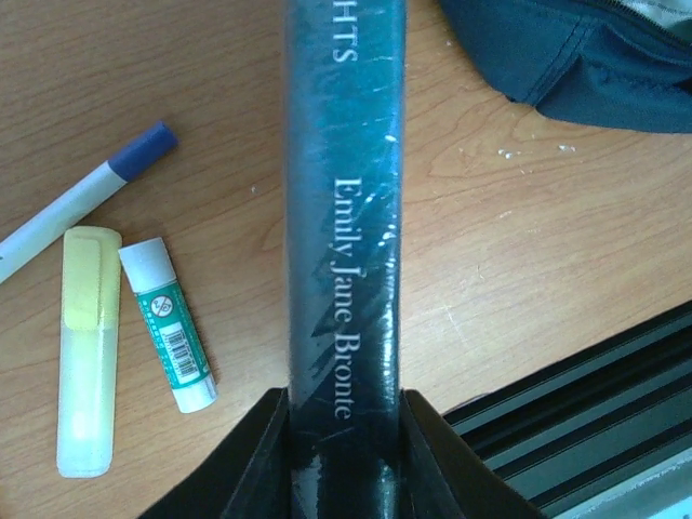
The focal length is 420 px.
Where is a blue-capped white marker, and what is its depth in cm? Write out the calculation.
Location: (81, 195)
Endpoints: (71, 188), (90, 211)
Size in the image = √((90 − 71)² + (211 − 188)²) = 30 px
Actual size ≈ 1.3 cm
Distance = focal length × actual size / size in the image = 420 × 1.3 / 30 = 18.2 cm
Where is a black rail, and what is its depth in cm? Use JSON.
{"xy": [584, 401], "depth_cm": 25.4}
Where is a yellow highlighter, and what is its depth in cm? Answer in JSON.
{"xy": [88, 350], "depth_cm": 19.0}
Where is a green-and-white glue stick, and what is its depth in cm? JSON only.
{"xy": [168, 325], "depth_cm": 19.0}
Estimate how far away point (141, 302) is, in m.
0.189
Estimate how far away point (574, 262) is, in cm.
24.2
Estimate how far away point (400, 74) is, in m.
0.076
